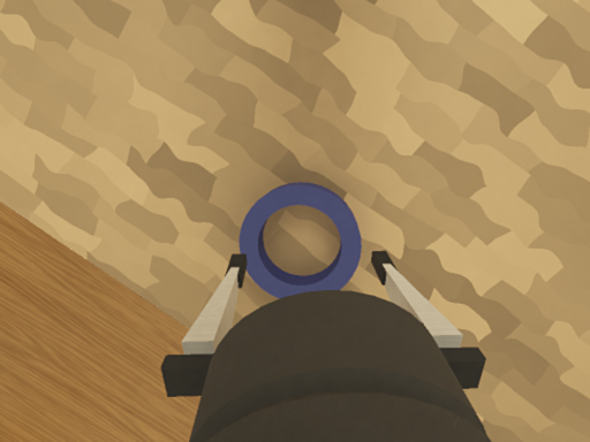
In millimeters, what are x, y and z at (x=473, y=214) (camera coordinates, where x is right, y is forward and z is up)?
(161, 298, 6)

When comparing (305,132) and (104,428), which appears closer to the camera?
(305,132)

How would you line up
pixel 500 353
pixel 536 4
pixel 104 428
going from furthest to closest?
pixel 104 428
pixel 500 353
pixel 536 4

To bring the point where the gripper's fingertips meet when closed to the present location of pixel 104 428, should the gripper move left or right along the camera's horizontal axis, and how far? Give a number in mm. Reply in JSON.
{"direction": "left", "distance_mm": 774}

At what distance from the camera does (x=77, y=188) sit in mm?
333

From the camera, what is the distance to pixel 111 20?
0.963 ft

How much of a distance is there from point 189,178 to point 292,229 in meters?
0.111

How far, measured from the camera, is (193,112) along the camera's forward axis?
30.4 centimetres

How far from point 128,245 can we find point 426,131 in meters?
0.310

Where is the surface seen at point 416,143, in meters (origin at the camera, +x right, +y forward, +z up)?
(0.107, 0.290, 0.068)

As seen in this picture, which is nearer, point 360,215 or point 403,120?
point 403,120

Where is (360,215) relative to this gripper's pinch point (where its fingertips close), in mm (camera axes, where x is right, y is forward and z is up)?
(53, 132, 25)

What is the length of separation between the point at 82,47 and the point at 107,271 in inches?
8.58

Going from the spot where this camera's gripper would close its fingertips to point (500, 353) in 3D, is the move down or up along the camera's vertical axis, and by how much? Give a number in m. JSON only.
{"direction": "down", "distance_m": 0.112}

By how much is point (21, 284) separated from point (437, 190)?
1.480 metres

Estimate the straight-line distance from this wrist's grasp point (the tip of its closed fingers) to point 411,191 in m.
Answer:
0.164

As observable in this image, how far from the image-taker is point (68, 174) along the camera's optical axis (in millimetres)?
331

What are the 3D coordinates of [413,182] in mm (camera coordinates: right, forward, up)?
(107, 297, 35)

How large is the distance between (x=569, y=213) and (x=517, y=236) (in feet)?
0.149

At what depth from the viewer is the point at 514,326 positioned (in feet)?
1.041

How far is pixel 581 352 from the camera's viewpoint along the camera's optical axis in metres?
0.316

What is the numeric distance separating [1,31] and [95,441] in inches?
62.58

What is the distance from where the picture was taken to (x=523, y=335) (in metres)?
0.318

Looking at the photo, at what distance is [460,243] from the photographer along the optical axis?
0.305 meters

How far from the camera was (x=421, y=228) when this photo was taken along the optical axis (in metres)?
0.306

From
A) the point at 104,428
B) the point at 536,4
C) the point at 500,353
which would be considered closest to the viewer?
the point at 536,4

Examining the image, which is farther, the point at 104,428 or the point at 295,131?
the point at 104,428
